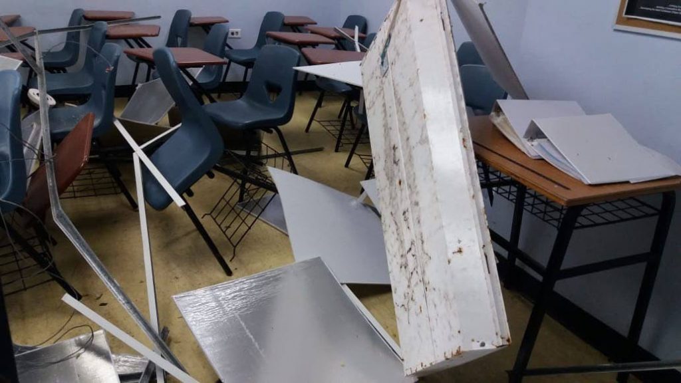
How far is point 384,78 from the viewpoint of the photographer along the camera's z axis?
5.05 ft

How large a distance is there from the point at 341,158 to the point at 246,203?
104 centimetres

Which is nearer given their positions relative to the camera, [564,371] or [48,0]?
[564,371]

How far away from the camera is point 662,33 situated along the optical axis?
144 cm

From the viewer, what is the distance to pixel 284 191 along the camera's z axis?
84.1 inches

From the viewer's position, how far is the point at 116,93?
4.91 meters

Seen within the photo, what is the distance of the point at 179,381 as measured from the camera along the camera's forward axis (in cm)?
153

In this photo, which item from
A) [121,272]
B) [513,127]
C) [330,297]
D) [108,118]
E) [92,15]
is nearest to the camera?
[513,127]

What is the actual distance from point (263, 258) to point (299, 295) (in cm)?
62

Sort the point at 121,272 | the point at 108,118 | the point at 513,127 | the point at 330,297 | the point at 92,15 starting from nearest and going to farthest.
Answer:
the point at 513,127
the point at 330,297
the point at 121,272
the point at 108,118
the point at 92,15

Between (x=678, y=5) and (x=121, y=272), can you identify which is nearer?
(x=678, y=5)

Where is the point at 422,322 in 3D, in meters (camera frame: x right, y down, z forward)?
(0.18, 0.29, 1.05)

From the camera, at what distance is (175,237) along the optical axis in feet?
7.91

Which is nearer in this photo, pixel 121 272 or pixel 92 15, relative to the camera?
pixel 121 272

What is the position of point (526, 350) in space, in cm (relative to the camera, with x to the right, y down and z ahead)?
(53, 45, 134)

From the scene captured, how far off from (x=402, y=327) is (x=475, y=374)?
620 millimetres

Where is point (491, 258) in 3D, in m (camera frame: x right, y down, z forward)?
(0.28, 0.12, 0.87)

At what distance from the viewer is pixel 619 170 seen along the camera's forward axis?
1.15 m

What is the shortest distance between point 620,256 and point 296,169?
2058 millimetres

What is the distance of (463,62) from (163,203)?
208 centimetres

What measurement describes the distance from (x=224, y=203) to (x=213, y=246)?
0.72m

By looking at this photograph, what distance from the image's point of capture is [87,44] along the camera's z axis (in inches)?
146

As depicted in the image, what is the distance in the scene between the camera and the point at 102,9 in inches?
185
